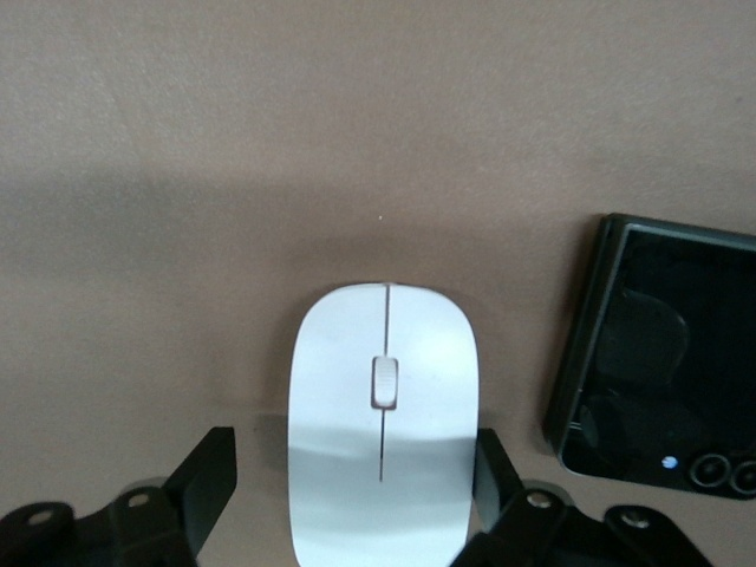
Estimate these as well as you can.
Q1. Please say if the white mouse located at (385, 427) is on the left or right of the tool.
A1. Right

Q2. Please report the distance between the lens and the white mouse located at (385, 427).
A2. 12.9 centimetres

